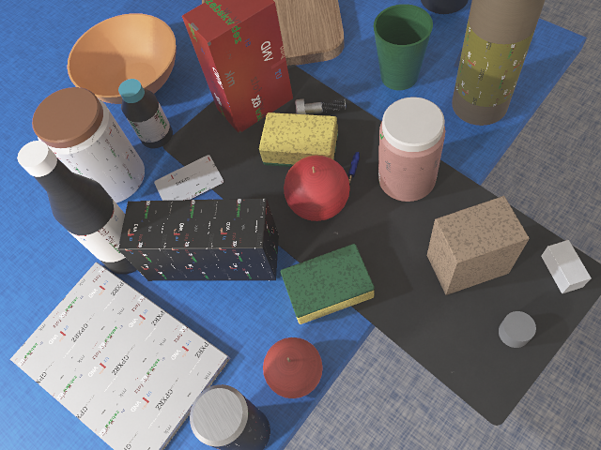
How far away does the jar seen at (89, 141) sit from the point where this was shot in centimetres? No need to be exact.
66

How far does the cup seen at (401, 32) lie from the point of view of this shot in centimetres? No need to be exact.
78

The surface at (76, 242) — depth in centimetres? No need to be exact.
75

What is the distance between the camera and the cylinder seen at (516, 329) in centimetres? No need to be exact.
60

